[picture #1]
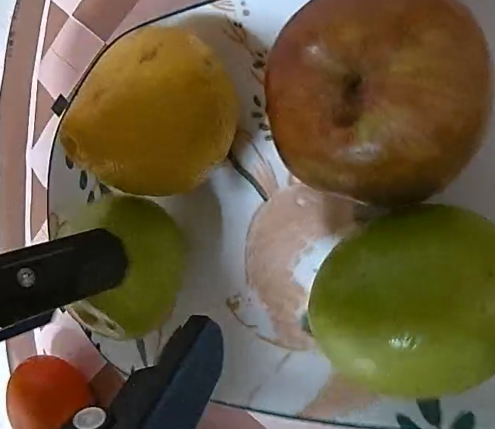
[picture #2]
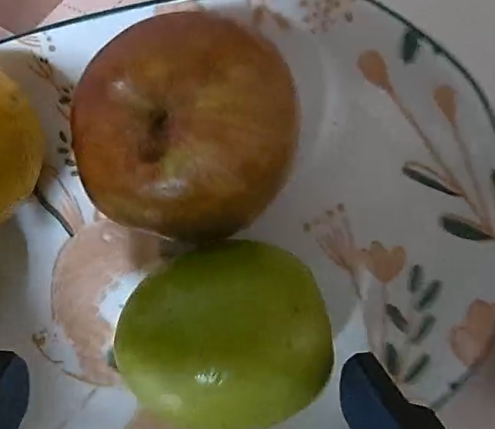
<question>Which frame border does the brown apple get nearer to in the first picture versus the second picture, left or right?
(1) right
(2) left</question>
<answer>1</answer>
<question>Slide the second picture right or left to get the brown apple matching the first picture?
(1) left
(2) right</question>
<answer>2</answer>
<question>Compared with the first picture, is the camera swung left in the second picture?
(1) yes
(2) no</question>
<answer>2</answer>
